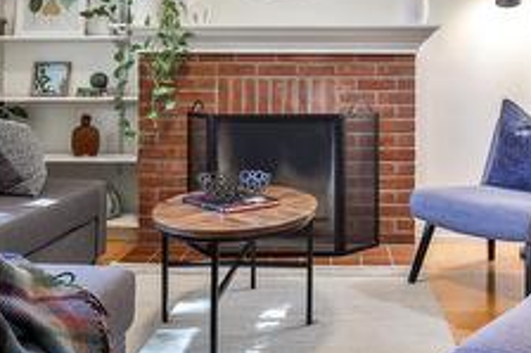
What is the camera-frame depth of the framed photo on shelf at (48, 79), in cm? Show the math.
Opposite edges: (31, 79), (70, 79)
Physical size across the view ≈ 23.2 cm
Size in pixels = 70 - 31 = 39 px
Focal length ≈ 680 px
Depth = focal length * physical size / size in pixels = 680 * 23.2 / 39 = 404.5 cm
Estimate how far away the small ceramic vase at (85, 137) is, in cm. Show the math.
Opposite edges: (85, 113), (85, 156)
Physical size across the view ≈ 24.9 cm
Size in pixels = 156 - 113 = 43 px
Depth = focal length * physical size / size in pixels = 680 * 24.9 / 43 = 393.8 cm
